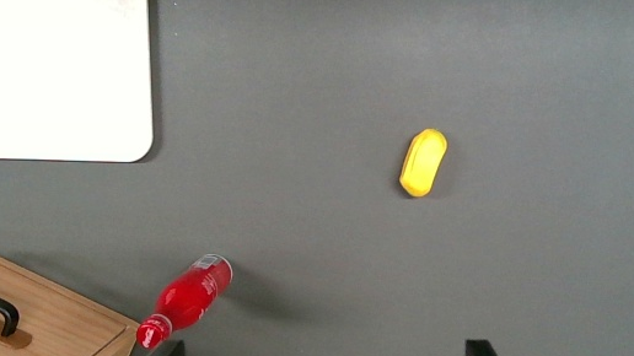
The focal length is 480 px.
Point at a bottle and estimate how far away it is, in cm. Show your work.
Location: (187, 297)
Edges: (167, 286), (199, 318)
Size in pixels = √((199 − 167)² + (318 − 286)²) = 45 px
Real size ≈ 5.0 cm
Depth = focal length × real size / size in pixels = 480 × 5.0 / 45 = 53.3 cm
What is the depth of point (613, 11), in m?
0.57
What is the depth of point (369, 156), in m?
0.60
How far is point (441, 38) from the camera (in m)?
0.58
